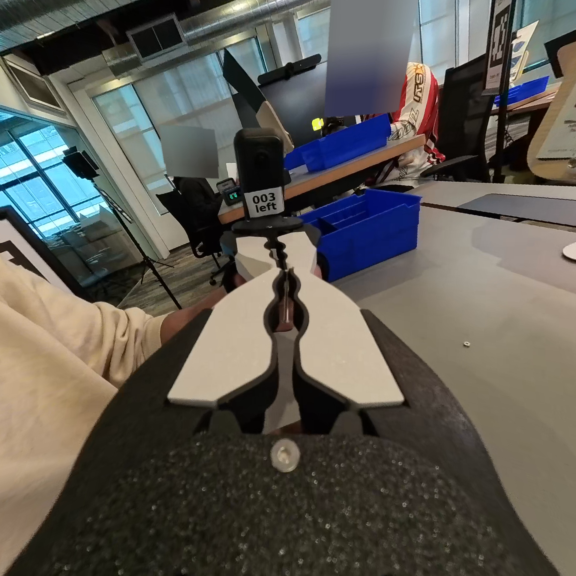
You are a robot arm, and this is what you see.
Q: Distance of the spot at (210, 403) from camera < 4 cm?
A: no
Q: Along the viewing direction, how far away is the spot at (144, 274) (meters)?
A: 4.207 m
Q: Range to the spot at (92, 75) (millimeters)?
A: 3559 mm
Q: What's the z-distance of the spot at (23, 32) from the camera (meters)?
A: 2.283 m
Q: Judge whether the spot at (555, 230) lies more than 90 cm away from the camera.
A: no
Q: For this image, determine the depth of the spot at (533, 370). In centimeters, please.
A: 23.1 cm
